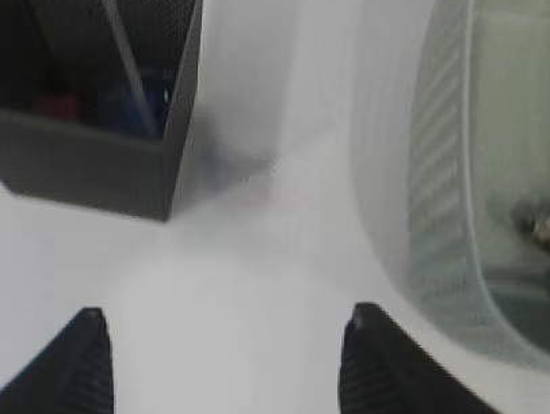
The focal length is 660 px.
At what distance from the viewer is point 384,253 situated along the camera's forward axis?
304 millimetres

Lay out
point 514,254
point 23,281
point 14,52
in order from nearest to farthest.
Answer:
point 14,52 < point 23,281 < point 514,254

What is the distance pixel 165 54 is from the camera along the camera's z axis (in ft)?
0.909

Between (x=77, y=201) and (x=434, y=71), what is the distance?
0.520ft

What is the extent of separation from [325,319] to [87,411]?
201 millimetres

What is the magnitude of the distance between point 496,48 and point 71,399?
1.002 ft

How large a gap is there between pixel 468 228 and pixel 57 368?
154 mm

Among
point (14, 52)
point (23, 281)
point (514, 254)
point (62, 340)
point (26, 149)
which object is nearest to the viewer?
point (62, 340)

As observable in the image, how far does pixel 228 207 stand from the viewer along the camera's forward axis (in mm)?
300

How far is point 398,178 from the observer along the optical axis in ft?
1.037

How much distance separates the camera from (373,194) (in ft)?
1.023

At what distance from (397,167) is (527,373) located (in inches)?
4.13

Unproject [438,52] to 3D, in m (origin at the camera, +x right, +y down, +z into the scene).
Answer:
(0.066, -0.063, 0.273)

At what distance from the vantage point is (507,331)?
208 millimetres

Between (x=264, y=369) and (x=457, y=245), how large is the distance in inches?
4.06

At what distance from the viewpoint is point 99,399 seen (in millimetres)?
106

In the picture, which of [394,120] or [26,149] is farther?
[394,120]

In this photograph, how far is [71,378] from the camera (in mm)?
91

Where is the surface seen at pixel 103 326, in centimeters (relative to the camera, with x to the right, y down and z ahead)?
(-2.8, 2.0, 10.8)

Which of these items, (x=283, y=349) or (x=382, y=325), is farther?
(x=283, y=349)

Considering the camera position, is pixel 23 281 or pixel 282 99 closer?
pixel 23 281

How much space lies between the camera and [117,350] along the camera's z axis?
0.276 m

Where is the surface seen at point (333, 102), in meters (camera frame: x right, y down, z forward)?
(0.028, -0.051, 0.323)
